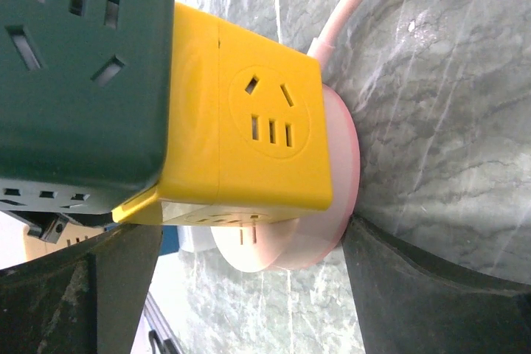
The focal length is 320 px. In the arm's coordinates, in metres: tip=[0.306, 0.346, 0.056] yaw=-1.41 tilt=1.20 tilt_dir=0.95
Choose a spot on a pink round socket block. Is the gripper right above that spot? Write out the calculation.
Pink round socket block: at (286, 245)
Spot straight below the gripper: (250, 215)
Gap right in the picture ~ 0.024 m
Gap up in the picture ~ -0.007 m
Picture right, in the arm's axes = (cos(yaw), sin(yaw)) = (cos(-1.41), sin(-1.41)) = (0.160, -0.987)
Picture up, in the arm's axes = (-sin(yaw), cos(yaw)) = (0.987, 0.160)
Move = gap right * picture right + gap up * picture up = 0.024 * (0.160, -0.987) + (-0.007) * (0.987, 0.160) = (-0.003, -0.025) m
New position = tip + move = (0.306, 0.346) + (-0.003, -0.025) = (0.303, 0.321) m
Distance to move = sqrt((-0.003)**2 + (-0.025)**2) = 0.025 m
Lined up (within 0.02 m)? 0.025 >= 0.02, so no
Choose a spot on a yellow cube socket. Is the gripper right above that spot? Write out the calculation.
Yellow cube socket: at (247, 176)
Spot straight below the gripper: (250, 215)
Gap right in the picture ~ 0.050 m
Gap up in the picture ~ 0.027 m
Picture right, in the arm's axes = (cos(yaw), sin(yaw)) = (cos(-1.41), sin(-1.41)) = (0.160, -0.987)
Picture up, in the arm's axes = (-sin(yaw), cos(yaw)) = (0.987, 0.160)
Move = gap right * picture right + gap up * picture up = 0.050 * (0.160, -0.987) + 0.027 * (0.987, 0.160) = (0.035, -0.045) m
New position = tip + move = (0.306, 0.346) + (0.035, -0.045) = (0.341, 0.301) m
Distance to move = sqrt(0.035**2 + (-0.045)**2) = 0.057 m
Lined up (within 0.02 m)? 0.057 >= 0.02, so no
